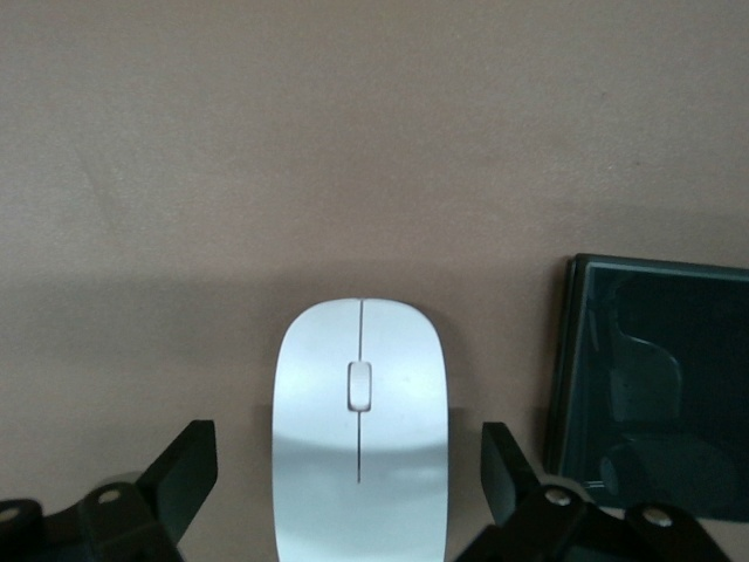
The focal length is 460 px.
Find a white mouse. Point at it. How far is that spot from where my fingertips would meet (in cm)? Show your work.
Where the fingertips would meet: pixel (349, 457), depth ≈ 16.4 cm
White mouse: pixel (359, 422), depth ≈ 14.0 cm
Ahead = object depth − fingertip depth = 14.0 − 16.4 = -2.4 cm
Right of the fingertips ≈ 0.5 cm
Down from the fingertips ≈ -2.0 cm
Distance = √(ahead² + right² + down²) = √((-2.4)² + 0.5² + (-2.0)²) = 3.2 cm
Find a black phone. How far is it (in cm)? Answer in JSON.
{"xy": [655, 386], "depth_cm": 14.6}
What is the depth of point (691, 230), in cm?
15.3
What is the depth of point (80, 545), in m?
0.097
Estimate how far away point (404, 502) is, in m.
0.139
